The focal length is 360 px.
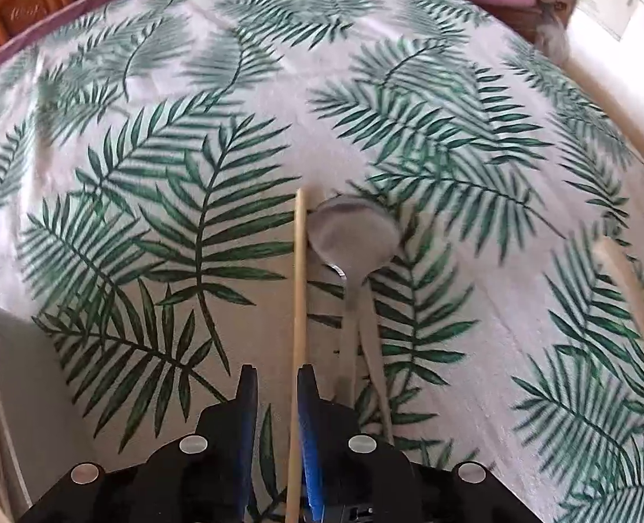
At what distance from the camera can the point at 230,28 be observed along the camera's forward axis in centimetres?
26.2

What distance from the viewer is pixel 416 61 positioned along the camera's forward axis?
24.9cm

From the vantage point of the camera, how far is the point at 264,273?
6.36 inches

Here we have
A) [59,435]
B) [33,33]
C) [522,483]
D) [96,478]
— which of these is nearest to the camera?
[96,478]

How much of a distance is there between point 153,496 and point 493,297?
16.4cm

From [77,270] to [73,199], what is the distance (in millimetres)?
52

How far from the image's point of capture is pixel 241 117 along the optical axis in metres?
0.207

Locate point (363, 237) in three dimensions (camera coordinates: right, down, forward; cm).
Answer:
(2.0, -1.2, 17.0)

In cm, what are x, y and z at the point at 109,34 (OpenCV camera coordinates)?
(-21.4, -25.0, 27.2)

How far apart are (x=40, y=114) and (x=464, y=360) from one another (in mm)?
353

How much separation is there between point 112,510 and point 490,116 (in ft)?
0.949

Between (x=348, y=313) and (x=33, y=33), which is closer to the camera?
(x=348, y=313)

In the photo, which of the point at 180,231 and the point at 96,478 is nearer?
the point at 96,478

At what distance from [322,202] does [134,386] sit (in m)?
0.126

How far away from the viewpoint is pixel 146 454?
0.122 metres

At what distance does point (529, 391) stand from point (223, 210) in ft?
0.584

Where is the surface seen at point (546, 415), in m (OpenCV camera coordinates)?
(0.114, 0.072, 0.138)

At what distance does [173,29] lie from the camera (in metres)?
0.265

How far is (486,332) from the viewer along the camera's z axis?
0.510 ft

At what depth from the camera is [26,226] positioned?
6.57 inches

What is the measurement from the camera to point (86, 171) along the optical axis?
18.6cm

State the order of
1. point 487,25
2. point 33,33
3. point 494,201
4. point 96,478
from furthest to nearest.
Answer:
point 33,33
point 487,25
point 494,201
point 96,478

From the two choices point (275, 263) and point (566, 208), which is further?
point (566, 208)
